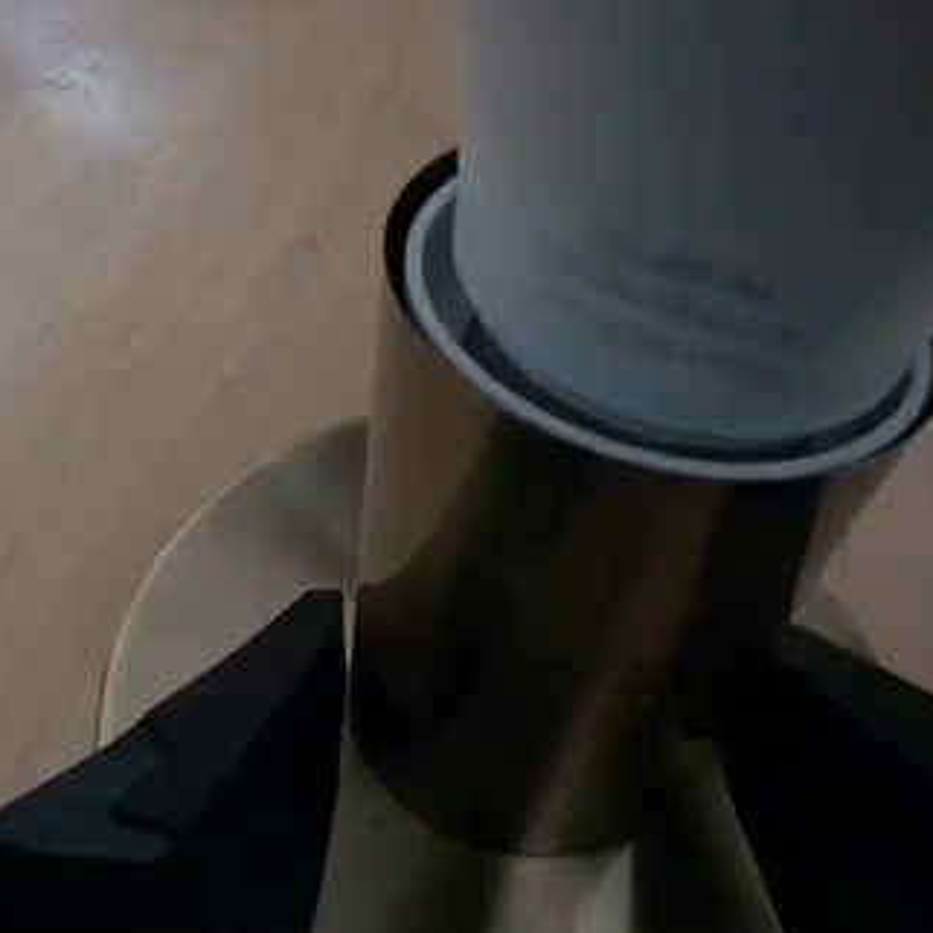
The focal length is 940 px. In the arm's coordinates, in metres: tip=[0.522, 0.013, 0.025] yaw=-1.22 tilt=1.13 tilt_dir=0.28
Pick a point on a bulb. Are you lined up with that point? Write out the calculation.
Bulb: at (725, 152)
Spot straight below the gripper: (486, 766)
Gap right in the image ~ -0.004 m
Gap up in the image ~ -0.016 m, ignoring height (the point only appears above the landing spot because of the viewpoint)
Image right, in the arm's axes = (cos(yaw), sin(yaw)) = (cos(-1.22), sin(-1.22)) = (0.344, -0.939)
Image up, in the arm's axes = (-sin(yaw), cos(yaw)) = (0.939, 0.344)
Move = gap right * image right + gap up * image up = -0.004 * (0.344, -0.939) + (-0.016) * (0.939, 0.344) = (-0.016, -0.002) m
New position = tip + move = (0.522, 0.013) + (-0.016, -0.002) = (0.506, 0.011) m
Length of the move = sqrt((-0.016)**2 + (-0.002)**2) = 0.016 m
Lined up (within 0.02 m)? 0.016 < 0.02, so yes
